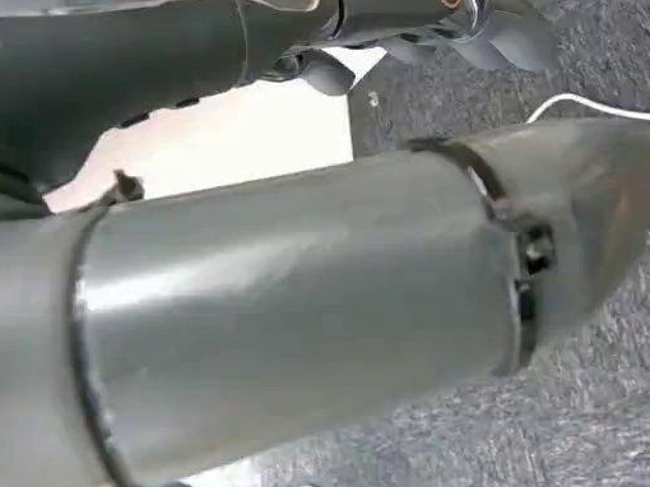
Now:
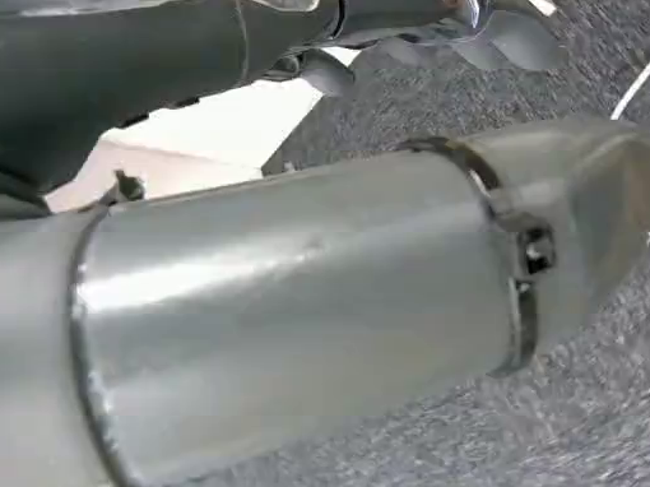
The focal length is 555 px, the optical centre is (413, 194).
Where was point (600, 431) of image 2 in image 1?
[637, 411]
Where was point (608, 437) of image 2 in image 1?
[644, 419]
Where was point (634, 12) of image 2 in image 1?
out of view
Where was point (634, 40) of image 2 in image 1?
out of view
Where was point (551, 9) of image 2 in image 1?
out of view
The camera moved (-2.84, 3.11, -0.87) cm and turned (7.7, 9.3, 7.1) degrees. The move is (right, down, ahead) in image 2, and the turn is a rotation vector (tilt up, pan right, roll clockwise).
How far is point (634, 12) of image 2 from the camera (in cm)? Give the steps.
Match in image 1: out of view, so can't triangulate
Depth ≈ 70.0 cm
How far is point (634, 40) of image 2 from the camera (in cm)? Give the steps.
Match in image 1: out of view, so can't triangulate
Depth ≈ 69.6 cm
